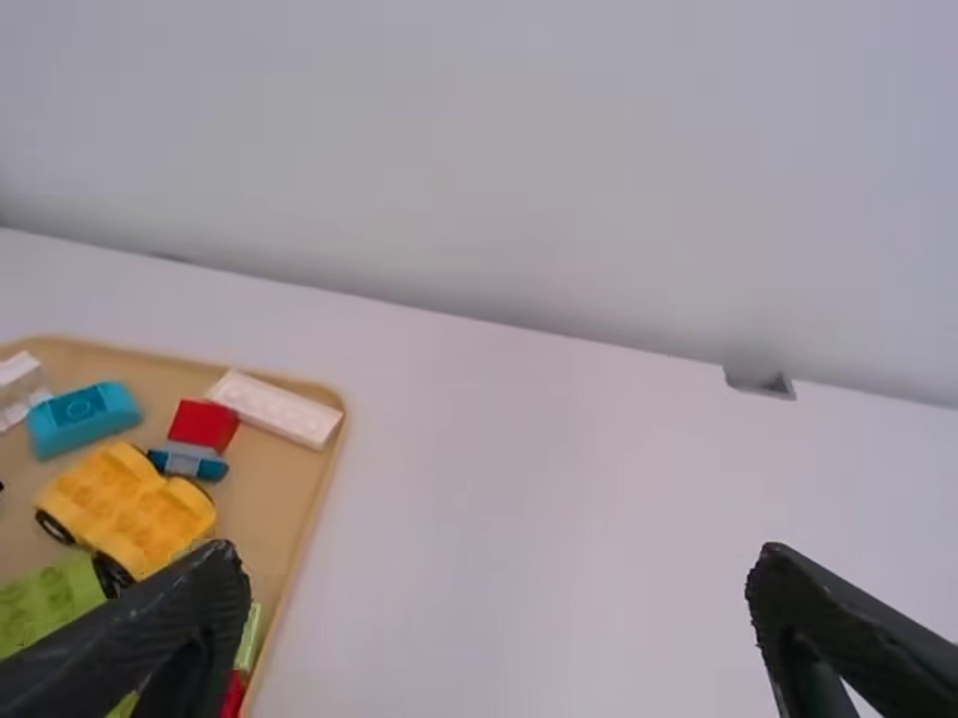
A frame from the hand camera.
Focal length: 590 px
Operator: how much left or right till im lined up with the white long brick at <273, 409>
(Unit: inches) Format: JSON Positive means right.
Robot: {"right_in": -6.3}
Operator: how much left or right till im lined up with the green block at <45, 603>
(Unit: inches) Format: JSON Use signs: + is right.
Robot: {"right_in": -9.1}
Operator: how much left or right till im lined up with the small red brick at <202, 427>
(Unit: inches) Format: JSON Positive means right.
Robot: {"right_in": -7.6}
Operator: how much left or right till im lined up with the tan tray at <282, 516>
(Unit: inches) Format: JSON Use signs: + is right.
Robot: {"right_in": -5.4}
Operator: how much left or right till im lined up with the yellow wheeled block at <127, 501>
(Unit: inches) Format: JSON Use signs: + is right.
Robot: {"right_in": -8.6}
